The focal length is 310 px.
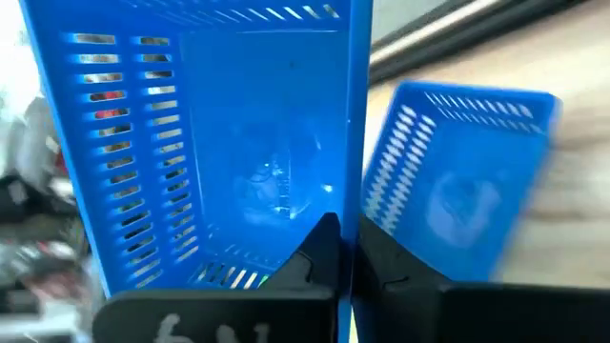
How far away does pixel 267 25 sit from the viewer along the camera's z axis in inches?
5.62

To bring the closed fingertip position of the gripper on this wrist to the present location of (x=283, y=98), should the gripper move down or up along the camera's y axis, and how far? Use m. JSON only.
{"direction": "up", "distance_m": 0.056}

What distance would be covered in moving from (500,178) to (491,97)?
0.066 meters

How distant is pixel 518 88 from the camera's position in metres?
0.244

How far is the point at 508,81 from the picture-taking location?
0.250 meters

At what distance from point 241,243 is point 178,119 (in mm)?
81

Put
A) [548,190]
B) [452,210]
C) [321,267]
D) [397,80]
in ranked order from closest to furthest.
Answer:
[321,267] → [548,190] → [452,210] → [397,80]

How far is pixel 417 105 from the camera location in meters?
0.260

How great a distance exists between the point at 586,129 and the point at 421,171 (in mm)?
115

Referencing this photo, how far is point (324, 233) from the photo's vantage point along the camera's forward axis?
8.5 centimetres

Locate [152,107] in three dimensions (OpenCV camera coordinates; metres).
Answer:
(-0.082, -0.035, 0.160)

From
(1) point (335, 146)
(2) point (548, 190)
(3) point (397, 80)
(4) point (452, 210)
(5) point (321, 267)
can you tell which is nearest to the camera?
(5) point (321, 267)

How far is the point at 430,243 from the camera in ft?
0.880

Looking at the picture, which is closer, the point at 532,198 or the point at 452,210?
the point at 532,198

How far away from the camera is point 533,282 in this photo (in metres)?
0.207

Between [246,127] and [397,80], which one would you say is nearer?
[246,127]

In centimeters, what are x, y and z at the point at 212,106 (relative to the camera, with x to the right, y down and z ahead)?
(-5.3, -3.7, 16.8)

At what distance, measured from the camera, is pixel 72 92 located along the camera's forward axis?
132mm

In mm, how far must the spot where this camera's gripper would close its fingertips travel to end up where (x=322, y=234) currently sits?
26

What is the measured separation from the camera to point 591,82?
206 mm

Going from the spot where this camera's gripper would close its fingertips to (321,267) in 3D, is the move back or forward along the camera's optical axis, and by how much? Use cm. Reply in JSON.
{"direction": "back", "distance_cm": 4.3}

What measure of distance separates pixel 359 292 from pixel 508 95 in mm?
176

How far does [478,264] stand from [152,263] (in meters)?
0.225

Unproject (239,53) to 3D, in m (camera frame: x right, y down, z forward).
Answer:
(-0.035, -0.060, 0.155)

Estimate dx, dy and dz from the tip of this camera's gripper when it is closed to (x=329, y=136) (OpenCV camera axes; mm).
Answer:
(-1, -36, 43)

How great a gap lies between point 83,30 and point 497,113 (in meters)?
0.251

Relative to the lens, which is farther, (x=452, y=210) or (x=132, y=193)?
(x=452, y=210)
